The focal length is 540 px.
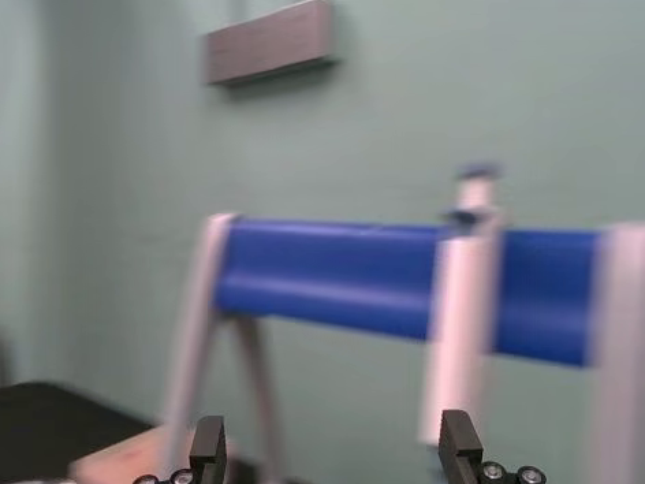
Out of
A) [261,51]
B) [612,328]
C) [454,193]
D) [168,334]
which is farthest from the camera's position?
[168,334]

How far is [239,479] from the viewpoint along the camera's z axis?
0.541 m

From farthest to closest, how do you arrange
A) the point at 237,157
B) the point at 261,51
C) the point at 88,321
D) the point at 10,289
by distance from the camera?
the point at 10,289
the point at 88,321
the point at 237,157
the point at 261,51

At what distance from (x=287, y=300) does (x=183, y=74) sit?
77.0 cm

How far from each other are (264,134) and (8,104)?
984mm

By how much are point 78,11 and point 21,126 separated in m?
0.401

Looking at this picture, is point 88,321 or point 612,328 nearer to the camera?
point 612,328

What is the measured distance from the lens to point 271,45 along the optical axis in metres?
0.819

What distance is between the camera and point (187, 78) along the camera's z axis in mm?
997

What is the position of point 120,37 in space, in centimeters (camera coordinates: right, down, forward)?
(-42.6, -43.2, 111.7)

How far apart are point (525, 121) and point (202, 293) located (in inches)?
17.75

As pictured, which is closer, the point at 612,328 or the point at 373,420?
the point at 612,328

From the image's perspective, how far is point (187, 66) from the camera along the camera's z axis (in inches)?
39.18

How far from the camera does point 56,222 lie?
134.7 centimetres

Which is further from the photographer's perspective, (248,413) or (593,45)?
(248,413)

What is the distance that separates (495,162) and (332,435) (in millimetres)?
488

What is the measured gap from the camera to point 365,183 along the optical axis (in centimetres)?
78.6

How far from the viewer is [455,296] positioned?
0.268 metres

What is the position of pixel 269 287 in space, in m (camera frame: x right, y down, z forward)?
(-0.037, 0.032, 0.375)

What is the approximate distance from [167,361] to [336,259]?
0.864 m

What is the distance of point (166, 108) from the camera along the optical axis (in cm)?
104.4

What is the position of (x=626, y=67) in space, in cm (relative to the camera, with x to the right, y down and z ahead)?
(32.2, -18.5, 58.0)

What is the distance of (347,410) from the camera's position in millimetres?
834
